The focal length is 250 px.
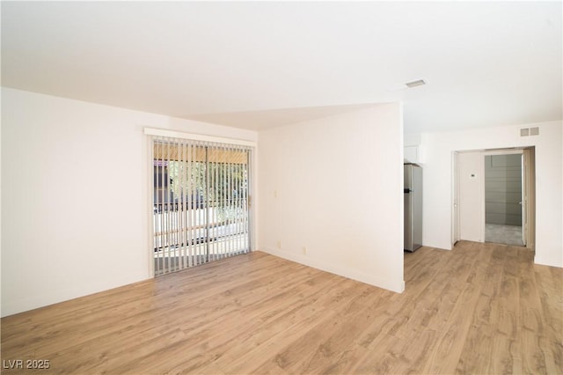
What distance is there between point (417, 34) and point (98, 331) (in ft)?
12.9

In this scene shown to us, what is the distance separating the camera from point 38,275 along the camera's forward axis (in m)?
3.00

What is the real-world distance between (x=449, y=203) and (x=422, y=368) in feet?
14.6

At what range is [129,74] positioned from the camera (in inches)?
97.7

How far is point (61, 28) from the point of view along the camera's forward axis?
173 cm

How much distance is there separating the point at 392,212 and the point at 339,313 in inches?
60.2

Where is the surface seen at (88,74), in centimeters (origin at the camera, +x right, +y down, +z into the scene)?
(-195, -114, 247)

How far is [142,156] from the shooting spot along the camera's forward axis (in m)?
3.82

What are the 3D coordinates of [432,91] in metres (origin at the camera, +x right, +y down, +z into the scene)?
(1.81, -1.14, 2.93)

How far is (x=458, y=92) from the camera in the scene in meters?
2.97

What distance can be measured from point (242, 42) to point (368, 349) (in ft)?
9.31

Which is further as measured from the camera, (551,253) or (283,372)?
(551,253)

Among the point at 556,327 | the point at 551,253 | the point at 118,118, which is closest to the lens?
the point at 556,327

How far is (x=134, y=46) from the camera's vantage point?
1952 millimetres

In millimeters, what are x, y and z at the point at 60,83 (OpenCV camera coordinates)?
(-2441, -1150, 2703)

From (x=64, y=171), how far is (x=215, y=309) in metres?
2.64

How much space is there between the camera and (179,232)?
417 centimetres

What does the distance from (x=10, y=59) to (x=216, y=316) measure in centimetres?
316

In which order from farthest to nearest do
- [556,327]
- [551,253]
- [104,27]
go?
[551,253] > [556,327] > [104,27]

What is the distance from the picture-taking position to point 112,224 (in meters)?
3.55

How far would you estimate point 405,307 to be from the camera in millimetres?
2951

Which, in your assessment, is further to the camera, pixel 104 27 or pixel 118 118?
pixel 118 118

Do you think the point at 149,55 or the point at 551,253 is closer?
the point at 149,55
